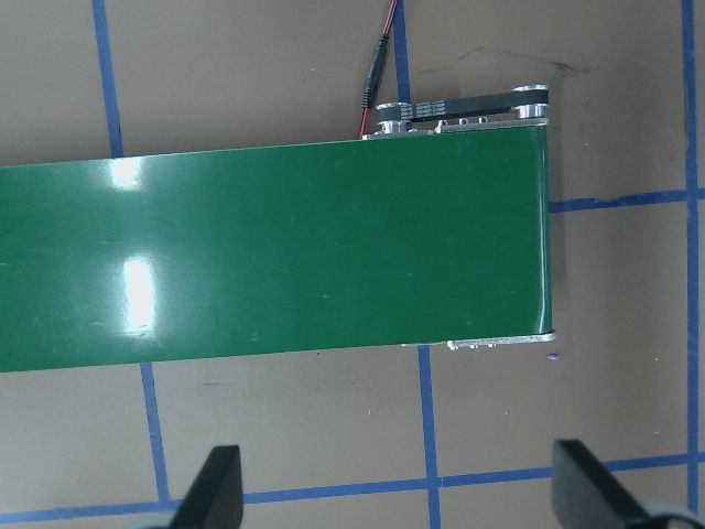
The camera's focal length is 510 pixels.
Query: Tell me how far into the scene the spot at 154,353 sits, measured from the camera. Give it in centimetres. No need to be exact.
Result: 37 centimetres
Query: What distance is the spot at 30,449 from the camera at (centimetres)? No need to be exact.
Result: 46 centimetres
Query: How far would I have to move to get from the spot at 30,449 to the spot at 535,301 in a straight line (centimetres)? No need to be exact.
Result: 46 centimetres
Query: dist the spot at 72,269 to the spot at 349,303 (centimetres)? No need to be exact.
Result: 20 centimetres
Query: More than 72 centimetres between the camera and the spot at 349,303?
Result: No
